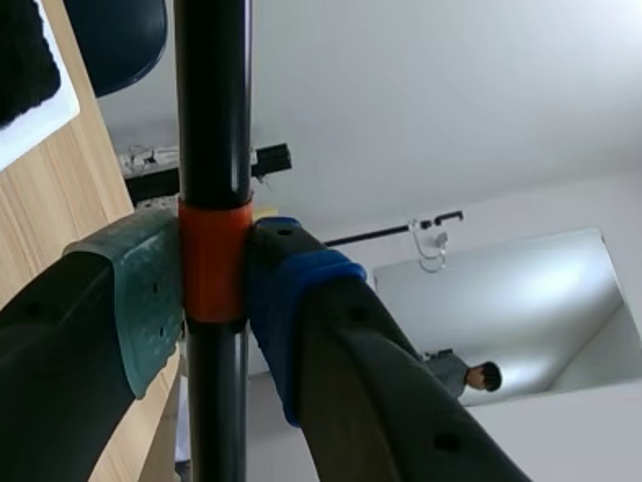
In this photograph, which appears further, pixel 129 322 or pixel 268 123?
pixel 268 123

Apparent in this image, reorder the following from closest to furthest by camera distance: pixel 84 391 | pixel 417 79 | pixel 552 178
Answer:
pixel 84 391
pixel 417 79
pixel 552 178

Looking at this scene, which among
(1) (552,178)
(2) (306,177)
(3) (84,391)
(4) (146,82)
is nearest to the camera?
(3) (84,391)

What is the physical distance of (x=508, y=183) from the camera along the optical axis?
8.152ft

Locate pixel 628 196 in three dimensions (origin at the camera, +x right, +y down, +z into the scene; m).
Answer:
(1.190, -0.174, 2.559)

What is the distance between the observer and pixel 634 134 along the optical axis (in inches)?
91.77

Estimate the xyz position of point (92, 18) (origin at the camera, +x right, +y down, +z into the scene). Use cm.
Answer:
(-24.3, -23.6, 65.3)

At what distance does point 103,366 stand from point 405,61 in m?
1.829

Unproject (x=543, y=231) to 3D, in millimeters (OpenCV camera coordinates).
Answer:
(857, -40, 2544)

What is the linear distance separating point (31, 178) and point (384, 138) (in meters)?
1.715

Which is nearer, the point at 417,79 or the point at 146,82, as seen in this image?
the point at 146,82

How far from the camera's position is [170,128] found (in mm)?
1884

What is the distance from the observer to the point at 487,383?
248.5 centimetres

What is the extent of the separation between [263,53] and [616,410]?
5.637ft

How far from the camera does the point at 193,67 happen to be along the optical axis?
94 millimetres

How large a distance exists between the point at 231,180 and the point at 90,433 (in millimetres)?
44

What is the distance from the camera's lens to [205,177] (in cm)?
10.3

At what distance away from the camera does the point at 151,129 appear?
187.8 cm

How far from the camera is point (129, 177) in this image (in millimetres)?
1793

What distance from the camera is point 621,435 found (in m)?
2.273

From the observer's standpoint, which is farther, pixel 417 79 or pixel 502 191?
pixel 502 191

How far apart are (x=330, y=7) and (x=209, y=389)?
1613mm

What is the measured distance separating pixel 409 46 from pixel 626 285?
131.7cm
